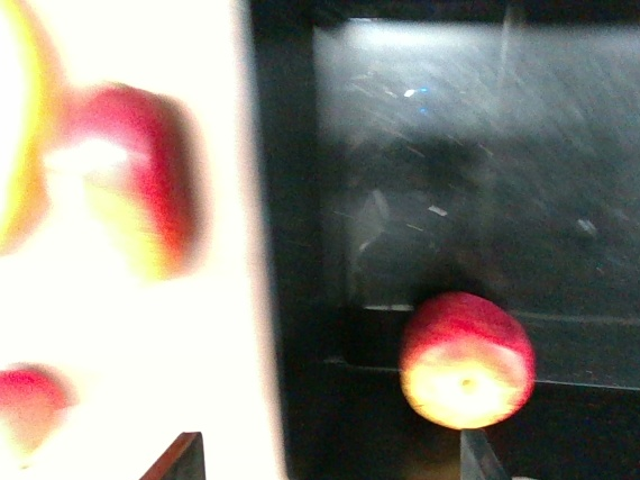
Question for the scene: gripper goes 6.6cm ahead in its facing direction — is the blurred red fruit at (29, 405) still beyond it? Write 1 for yes and 0 for no.
Answer: 1
my fingertips and the red-yellow mango at (142, 179): how far apart?
Answer: Around 16.3cm, I'd say.
Is the blurred red fruit at (29, 405) located at the right of the gripper, in this picture? Write 1 for yes and 0 for no.
Answer: 0
